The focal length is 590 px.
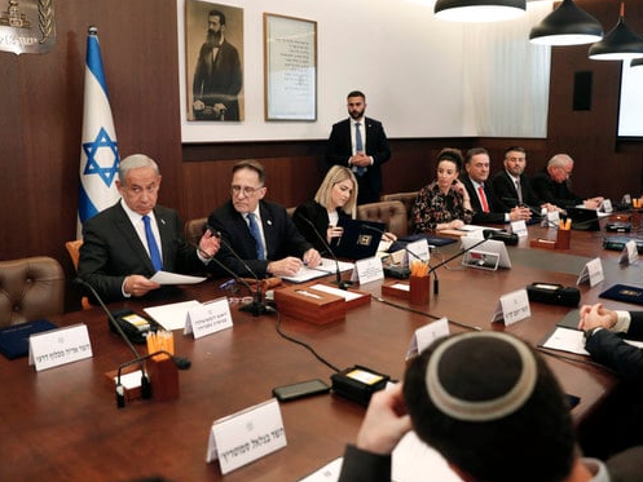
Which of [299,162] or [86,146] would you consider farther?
[299,162]

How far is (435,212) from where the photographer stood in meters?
4.21

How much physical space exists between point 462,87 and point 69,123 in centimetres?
561

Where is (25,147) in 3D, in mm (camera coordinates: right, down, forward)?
(-1758, -553, 3570)

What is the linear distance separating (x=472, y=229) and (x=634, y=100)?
4.08 meters

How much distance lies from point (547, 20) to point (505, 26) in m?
4.45

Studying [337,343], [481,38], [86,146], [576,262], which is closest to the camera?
[337,343]

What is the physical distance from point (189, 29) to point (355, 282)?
3.23 meters

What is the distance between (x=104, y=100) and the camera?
3694 millimetres

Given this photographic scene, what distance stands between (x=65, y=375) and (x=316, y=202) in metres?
2.21

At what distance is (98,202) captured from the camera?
3.69 metres

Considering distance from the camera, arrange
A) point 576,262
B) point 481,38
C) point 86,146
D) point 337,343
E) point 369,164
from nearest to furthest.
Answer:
point 337,343
point 576,262
point 86,146
point 369,164
point 481,38

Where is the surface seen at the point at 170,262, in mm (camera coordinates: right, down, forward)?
(-706, 103, 2795)

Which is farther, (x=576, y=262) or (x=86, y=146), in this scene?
(x=86, y=146)

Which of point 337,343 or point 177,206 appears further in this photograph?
point 177,206

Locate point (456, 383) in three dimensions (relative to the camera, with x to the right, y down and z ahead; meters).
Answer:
(0.15, 0.16, 0.67)

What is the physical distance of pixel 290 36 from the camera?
563cm

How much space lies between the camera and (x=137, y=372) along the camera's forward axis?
1.57 metres

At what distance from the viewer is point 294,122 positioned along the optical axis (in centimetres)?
583

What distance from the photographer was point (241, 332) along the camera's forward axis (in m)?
1.93

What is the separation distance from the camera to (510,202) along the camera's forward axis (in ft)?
16.4

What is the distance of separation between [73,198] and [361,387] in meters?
3.00

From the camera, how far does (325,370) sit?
161 centimetres
